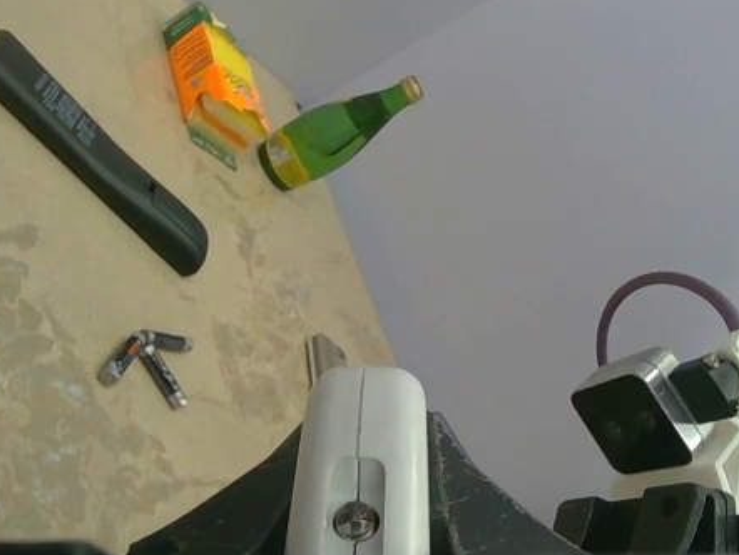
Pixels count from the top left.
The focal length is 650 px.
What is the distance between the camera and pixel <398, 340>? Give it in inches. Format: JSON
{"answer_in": 34.5}
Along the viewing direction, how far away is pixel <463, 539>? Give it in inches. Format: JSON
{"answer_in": 3.0}
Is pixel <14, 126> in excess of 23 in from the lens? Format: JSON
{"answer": false}
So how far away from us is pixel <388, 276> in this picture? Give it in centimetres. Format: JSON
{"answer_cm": 89.9}
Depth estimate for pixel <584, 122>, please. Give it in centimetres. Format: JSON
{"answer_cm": 83.5}
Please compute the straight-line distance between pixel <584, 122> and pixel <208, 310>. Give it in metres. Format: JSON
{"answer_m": 0.570}
